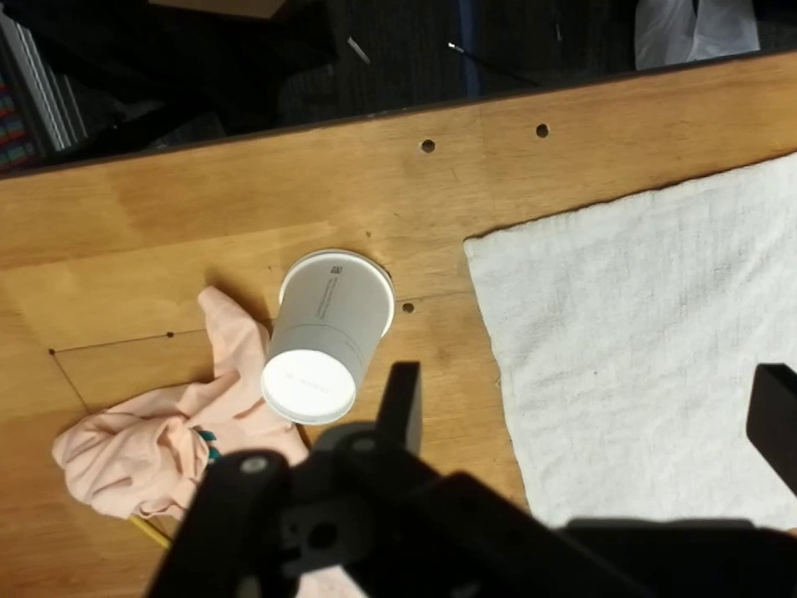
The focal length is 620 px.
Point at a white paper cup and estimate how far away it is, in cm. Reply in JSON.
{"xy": [327, 330], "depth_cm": 39.7}
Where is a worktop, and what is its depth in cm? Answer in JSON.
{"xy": [428, 203], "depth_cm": 45.6}
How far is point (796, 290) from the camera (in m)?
0.489
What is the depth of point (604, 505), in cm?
60.4
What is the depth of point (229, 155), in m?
0.436
